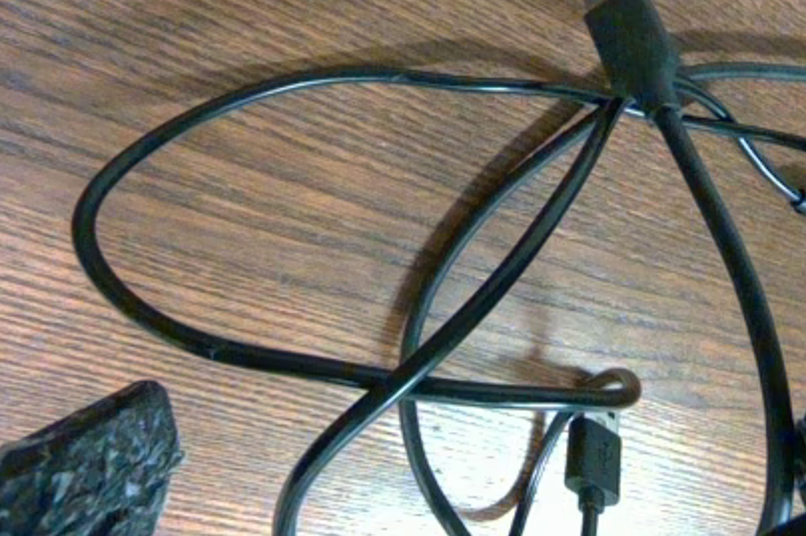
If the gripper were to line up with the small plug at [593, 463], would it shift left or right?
Right

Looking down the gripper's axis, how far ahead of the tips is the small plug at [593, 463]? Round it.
5 cm

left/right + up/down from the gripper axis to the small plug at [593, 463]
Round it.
Right by 3 cm, down by 7 cm

